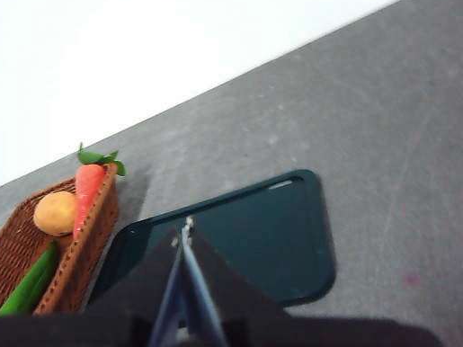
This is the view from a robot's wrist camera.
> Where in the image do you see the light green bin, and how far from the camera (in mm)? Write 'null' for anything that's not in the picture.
null
